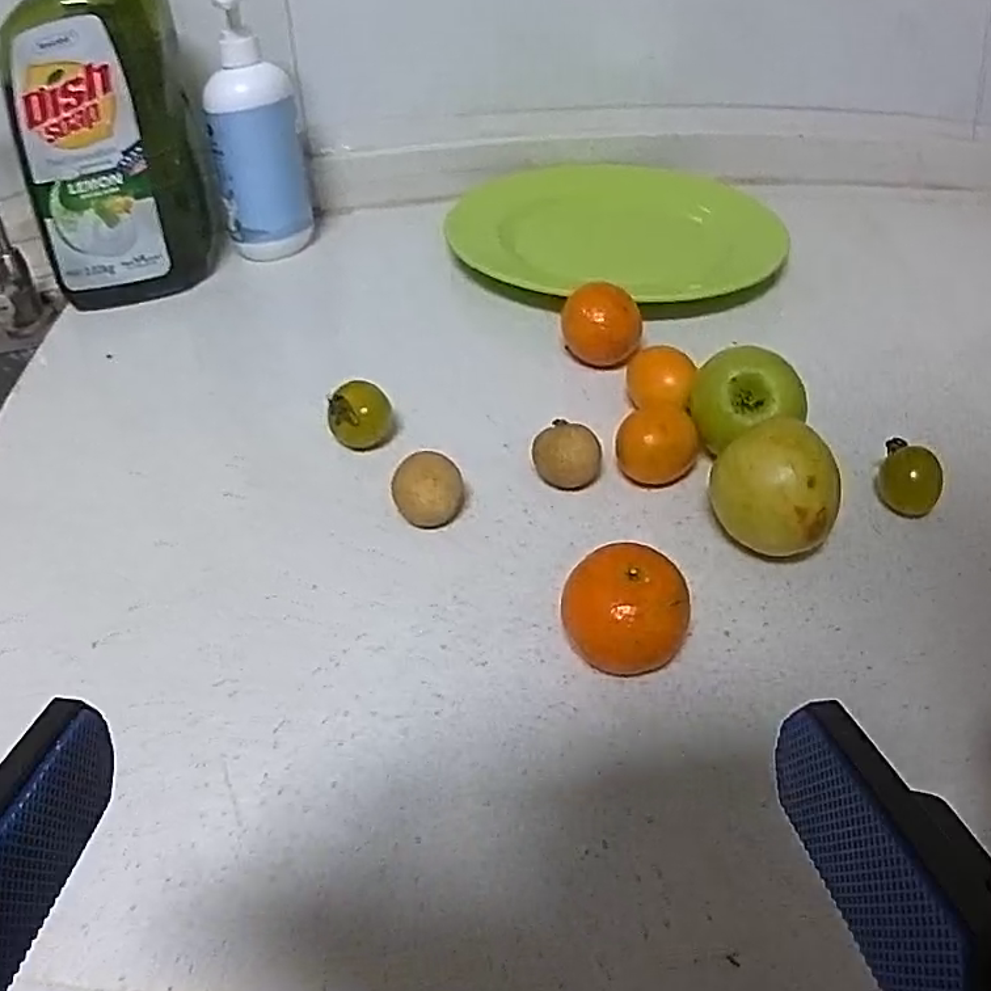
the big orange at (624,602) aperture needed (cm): 4.1
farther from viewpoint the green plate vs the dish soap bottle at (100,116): green plate
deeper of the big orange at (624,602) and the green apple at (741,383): green apple
